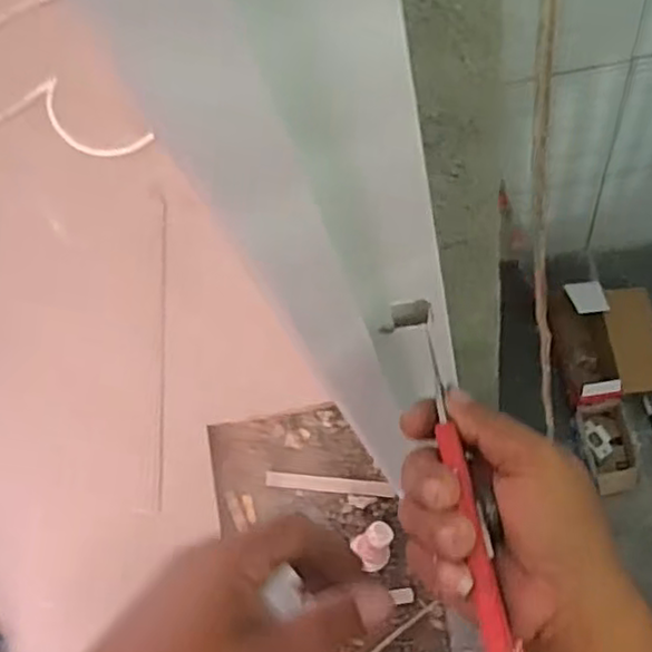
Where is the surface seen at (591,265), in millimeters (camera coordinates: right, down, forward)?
(502, -112, 1407)

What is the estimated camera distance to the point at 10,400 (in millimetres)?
1514

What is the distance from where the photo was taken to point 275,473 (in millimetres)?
1353

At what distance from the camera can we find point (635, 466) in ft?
3.964

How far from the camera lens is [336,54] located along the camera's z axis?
231 millimetres

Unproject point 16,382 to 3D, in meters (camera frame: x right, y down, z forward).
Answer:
(-0.547, 0.125, 1.525)

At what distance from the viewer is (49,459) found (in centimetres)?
145.1

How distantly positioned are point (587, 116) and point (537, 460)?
94.2 cm

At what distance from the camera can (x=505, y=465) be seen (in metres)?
0.316

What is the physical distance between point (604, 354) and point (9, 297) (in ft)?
3.609

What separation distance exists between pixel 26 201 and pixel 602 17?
111.2 cm

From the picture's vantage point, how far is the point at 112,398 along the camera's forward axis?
1.469 m

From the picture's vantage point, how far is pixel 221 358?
1.460 m

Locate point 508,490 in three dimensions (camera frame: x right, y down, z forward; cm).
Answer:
(7.8, 7.0, 30.8)

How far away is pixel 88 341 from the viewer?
151.7 centimetres
